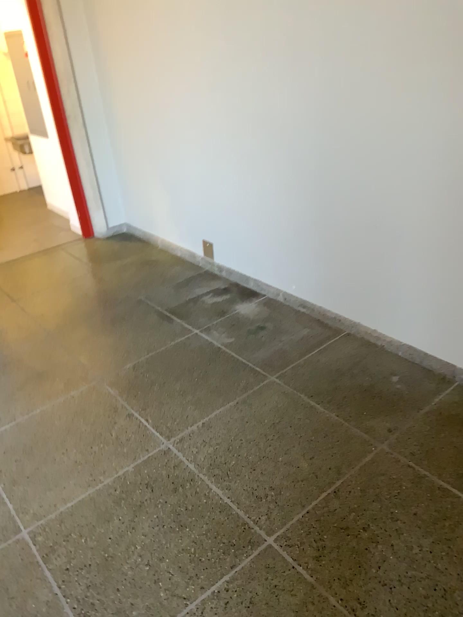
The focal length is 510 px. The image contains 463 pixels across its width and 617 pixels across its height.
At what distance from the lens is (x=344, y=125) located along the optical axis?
2.56 metres

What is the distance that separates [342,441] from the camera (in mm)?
2295

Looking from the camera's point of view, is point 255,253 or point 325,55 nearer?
point 325,55

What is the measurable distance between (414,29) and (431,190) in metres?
0.67

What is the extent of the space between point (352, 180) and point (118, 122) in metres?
2.51

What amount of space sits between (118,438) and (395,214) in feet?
5.67

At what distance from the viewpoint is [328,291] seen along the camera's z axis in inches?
122

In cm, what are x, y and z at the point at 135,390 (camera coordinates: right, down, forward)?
(-51, 48, 276)

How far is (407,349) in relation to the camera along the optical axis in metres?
2.77

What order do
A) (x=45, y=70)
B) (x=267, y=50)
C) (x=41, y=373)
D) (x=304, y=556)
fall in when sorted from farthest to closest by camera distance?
(x=45, y=70) > (x=41, y=373) > (x=267, y=50) > (x=304, y=556)

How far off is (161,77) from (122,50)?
52 cm

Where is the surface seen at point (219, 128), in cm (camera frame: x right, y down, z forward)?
(-7, -113, 333)

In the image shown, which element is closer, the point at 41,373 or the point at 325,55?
the point at 325,55

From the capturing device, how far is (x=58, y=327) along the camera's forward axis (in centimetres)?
344

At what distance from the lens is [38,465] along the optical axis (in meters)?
2.33

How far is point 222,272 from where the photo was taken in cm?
388

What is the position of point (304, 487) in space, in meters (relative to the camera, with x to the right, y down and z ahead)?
(0.30, 0.75, 2.09)

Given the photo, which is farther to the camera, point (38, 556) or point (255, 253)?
point (255, 253)

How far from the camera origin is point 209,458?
2.28 m

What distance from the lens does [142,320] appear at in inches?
135

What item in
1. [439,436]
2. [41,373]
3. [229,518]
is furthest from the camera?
[41,373]

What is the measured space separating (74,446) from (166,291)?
1.56 meters

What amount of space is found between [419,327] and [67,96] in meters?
3.43
